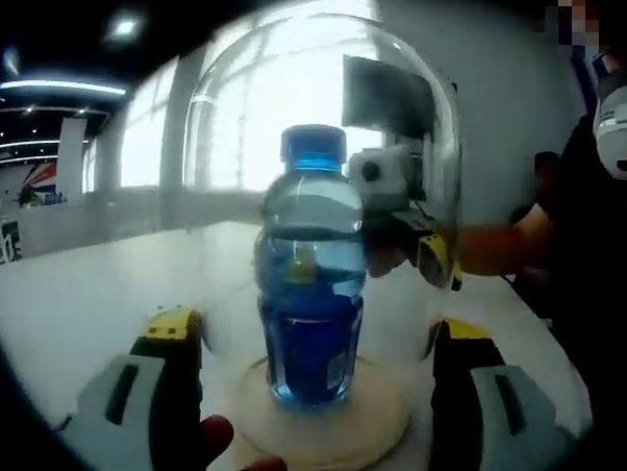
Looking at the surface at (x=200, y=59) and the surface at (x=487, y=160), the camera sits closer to the surface at (x=487, y=160).
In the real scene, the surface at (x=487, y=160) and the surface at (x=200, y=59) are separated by 9.6ft, point to point.
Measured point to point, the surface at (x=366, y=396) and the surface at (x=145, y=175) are 10.6ft apart.
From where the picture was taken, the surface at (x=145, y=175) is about 7.3ft away.
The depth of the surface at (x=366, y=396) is 0.5ft.
